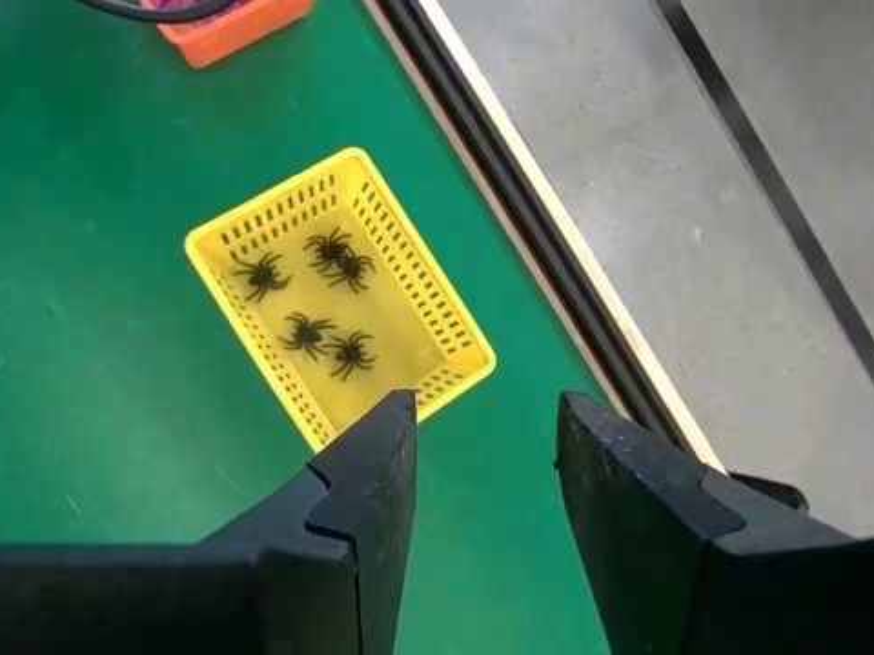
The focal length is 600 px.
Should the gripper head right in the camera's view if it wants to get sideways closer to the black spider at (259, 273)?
no
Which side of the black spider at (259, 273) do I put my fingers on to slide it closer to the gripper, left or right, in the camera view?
left
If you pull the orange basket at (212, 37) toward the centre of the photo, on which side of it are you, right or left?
right
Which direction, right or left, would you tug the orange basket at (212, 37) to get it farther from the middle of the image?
left
